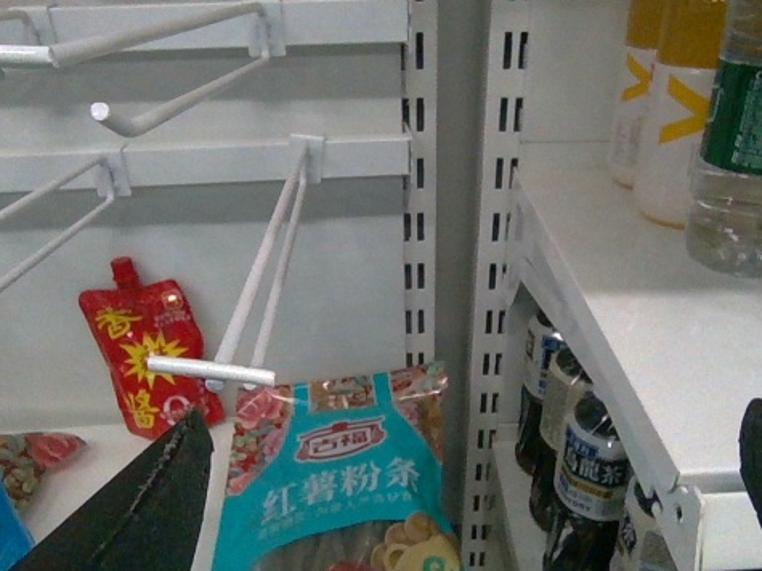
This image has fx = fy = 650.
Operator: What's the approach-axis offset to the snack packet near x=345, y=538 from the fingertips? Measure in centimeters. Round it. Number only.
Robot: 22
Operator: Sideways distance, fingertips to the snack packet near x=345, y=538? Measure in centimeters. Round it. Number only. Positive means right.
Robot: -6
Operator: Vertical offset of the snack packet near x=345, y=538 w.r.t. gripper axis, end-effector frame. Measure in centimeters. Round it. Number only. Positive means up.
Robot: -30
